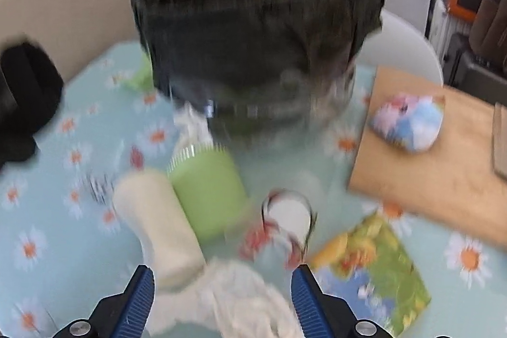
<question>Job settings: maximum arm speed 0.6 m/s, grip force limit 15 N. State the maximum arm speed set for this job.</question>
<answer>0.6 m/s</answer>
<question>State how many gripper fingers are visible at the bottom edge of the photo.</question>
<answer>Two fingers</answer>
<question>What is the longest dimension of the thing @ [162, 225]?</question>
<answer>108 mm</answer>
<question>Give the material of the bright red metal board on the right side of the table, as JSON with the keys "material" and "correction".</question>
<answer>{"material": "wood, by its look", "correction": "The board is light brown and looks wooden, not bright red metal."}</answer>
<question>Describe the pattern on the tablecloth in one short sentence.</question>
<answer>It has white daisy-like flowers with orange centres on a pale blue background.</answer>
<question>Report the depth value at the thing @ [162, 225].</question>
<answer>236 mm</answer>
